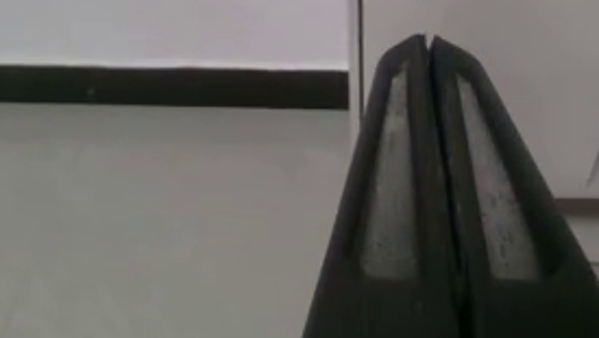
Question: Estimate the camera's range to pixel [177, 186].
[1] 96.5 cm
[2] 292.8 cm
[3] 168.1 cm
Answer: [1] 96.5 cm

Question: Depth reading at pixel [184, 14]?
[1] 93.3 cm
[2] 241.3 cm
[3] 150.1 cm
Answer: [1] 93.3 cm

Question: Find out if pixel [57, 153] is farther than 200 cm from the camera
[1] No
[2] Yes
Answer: [1] No

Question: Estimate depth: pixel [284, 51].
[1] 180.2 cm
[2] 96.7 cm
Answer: [2] 96.7 cm

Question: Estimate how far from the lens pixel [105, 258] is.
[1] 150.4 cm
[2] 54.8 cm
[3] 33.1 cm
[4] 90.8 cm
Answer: [4] 90.8 cm

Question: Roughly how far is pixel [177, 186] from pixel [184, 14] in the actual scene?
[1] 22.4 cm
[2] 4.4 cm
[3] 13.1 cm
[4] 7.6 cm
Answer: [1] 22.4 cm

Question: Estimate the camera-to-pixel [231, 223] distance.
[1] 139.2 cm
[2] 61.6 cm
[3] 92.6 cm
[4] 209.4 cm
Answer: [3] 92.6 cm

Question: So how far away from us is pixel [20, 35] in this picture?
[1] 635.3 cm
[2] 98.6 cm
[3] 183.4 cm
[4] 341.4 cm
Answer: [2] 98.6 cm

